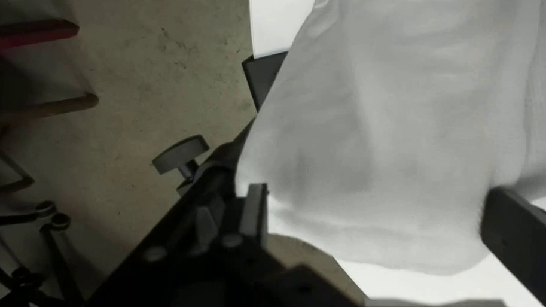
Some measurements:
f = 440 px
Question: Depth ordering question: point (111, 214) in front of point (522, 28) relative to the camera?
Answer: no

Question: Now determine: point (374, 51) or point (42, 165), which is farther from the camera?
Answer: point (42, 165)

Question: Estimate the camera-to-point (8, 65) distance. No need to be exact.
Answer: 1.6 m

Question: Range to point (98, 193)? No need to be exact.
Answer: 1.7 m

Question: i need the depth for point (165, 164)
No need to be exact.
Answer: 0.3 m

